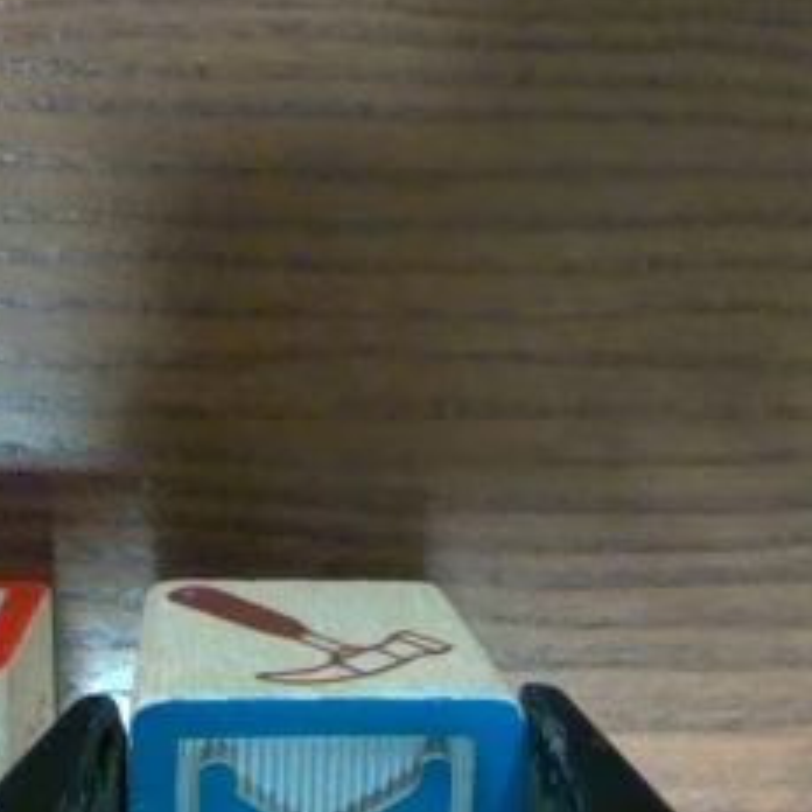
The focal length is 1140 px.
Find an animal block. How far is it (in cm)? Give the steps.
Location: (330, 778)
Edges: (131, 794), (523, 794)
Size in pixels = 523 - 131 = 392 px
Real size ~ 2.8 cm
Depth = focal length * real size / size in pixels = 1140 * 2.8 / 392 = 8.1 cm
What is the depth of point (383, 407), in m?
0.128
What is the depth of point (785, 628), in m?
0.133
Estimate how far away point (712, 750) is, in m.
0.134
